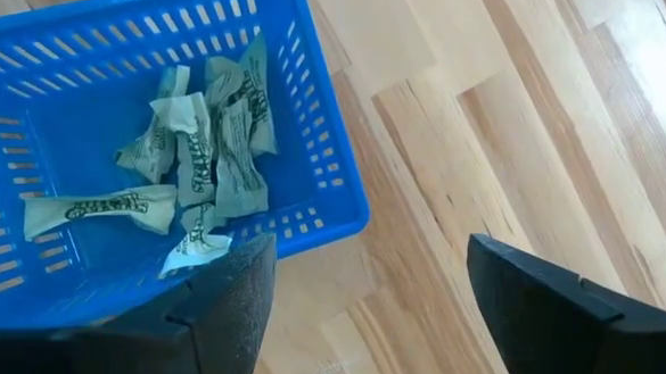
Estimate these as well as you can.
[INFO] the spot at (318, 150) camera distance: 18 centimeters
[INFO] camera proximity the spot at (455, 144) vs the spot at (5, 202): the spot at (5, 202)
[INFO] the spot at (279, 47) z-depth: 18 centimeters
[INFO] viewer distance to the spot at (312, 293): 20 centimeters
